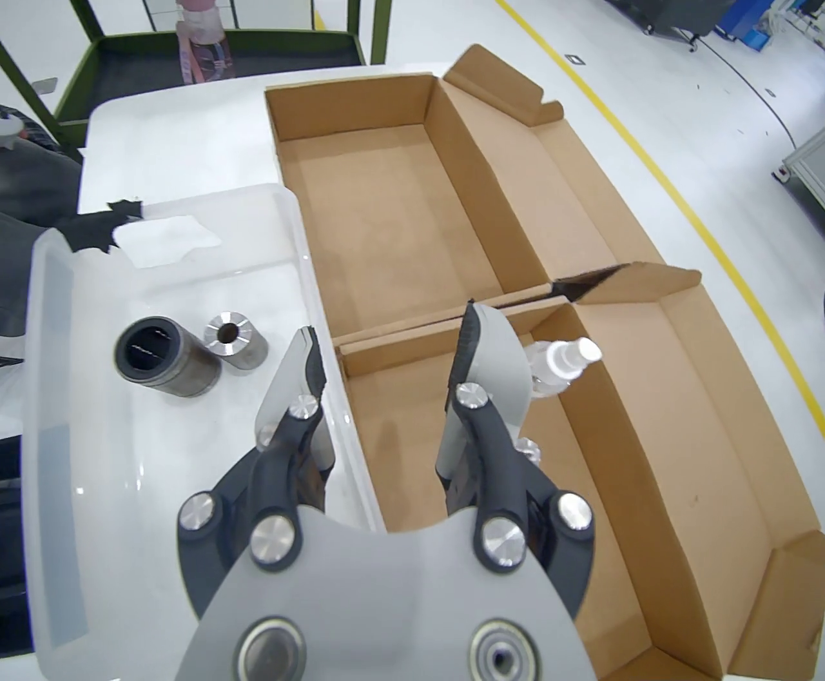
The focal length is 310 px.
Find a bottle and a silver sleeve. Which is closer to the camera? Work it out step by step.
Bottle: at (561, 367), depth ≈ 19.5 cm
Silver sleeve: at (235, 338), depth ≈ 26.5 cm
Compare the depths: 19.5 < 26.5
Closer: bottle
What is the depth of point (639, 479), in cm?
23.9
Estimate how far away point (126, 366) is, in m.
0.215
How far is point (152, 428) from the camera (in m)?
0.263
